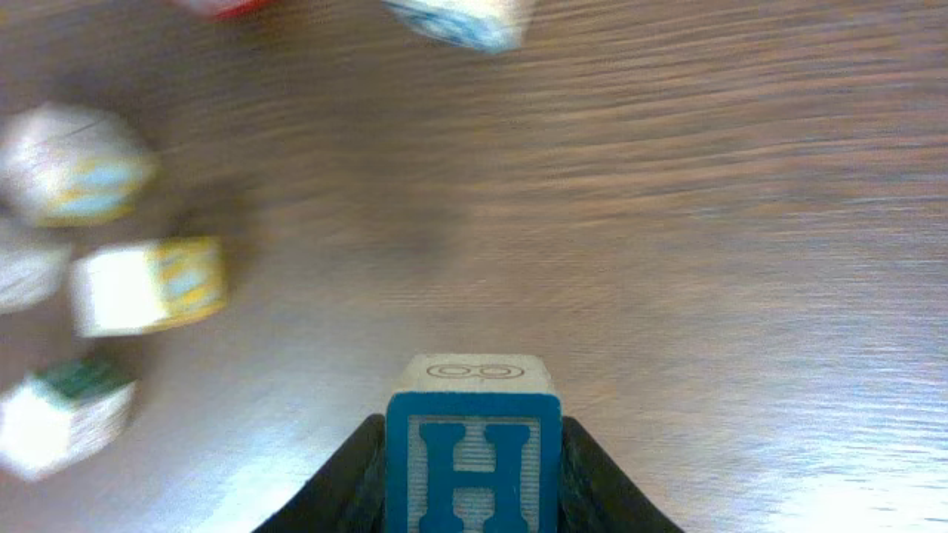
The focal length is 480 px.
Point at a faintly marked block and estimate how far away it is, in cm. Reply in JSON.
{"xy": [476, 419], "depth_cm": 7.4}
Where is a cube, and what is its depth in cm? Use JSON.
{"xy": [64, 412], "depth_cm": 20.1}
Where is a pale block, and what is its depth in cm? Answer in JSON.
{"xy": [80, 165], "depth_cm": 18.5}
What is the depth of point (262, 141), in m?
0.185
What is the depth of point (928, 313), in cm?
13.4
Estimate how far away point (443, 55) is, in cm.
16.3
